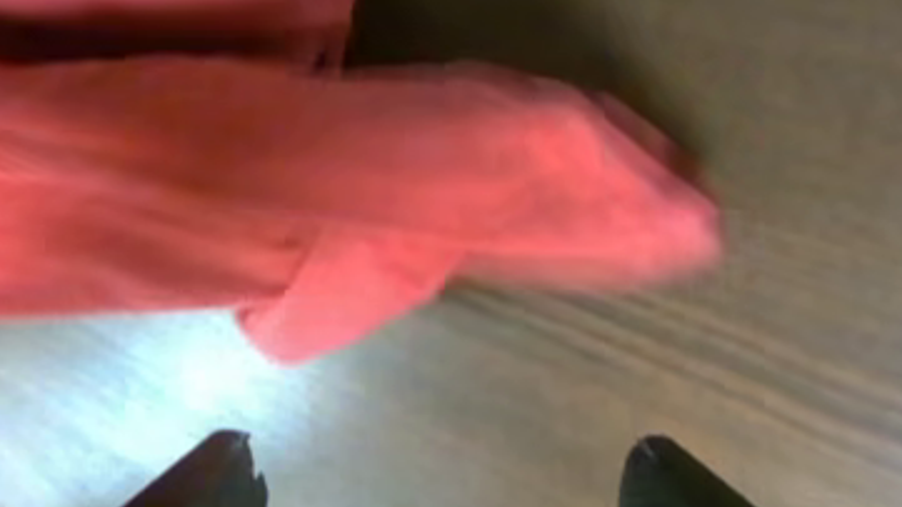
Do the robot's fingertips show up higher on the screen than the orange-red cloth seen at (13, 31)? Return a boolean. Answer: False.
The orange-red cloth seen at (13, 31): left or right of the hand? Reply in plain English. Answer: Aligning the TCP with the orange-red cloth seen at (13, 31) requires a shift to the left.
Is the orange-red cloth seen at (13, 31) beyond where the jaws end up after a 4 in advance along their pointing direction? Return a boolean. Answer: true
